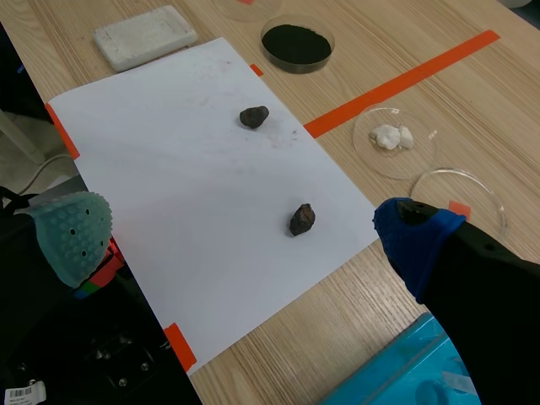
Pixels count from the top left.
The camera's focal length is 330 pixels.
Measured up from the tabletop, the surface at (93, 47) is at 0.0 cm.
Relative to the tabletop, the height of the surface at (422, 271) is 19.2 cm.
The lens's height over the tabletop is 28.1 cm.
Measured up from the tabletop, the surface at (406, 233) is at 19.2 cm.
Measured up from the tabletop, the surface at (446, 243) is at 20.3 cm.
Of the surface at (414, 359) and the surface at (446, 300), the surface at (446, 300) is higher.
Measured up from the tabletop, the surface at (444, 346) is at 1.7 cm.
